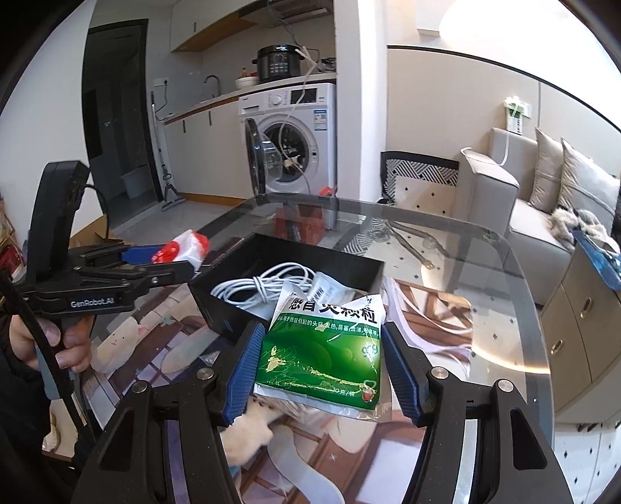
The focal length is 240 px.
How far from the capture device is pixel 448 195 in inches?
55.68

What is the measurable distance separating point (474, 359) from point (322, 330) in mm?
218

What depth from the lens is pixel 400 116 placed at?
1.270 metres

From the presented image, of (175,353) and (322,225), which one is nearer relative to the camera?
(175,353)

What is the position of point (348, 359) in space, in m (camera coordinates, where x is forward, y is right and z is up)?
(0.097, 0.011, -0.039)

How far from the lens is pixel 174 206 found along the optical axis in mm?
1978

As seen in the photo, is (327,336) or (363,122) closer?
(327,336)

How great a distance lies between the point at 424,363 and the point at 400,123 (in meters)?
1.644

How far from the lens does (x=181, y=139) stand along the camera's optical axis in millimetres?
1613

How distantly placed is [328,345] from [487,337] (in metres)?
0.251

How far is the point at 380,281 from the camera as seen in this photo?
0.228 meters

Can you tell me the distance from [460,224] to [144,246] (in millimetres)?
592

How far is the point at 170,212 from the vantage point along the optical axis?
185.6 centimetres

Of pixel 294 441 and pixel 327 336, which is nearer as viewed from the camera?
pixel 327 336

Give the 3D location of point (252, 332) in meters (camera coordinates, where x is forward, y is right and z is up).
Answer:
(0.103, -0.032, -0.029)

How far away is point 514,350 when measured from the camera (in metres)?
0.213

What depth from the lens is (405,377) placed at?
77 mm

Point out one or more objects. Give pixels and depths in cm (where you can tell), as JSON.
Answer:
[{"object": "plush toy", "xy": [248, 430], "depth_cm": 13.9}, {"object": "box", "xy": [287, 252], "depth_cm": 29.6}, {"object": "desk", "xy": [484, 271], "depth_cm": 34.8}, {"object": "flat packet", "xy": [330, 287], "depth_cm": 27.4}, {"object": "green sachet", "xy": [326, 349], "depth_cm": 10.0}, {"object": "coiled cable", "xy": [268, 287]}]
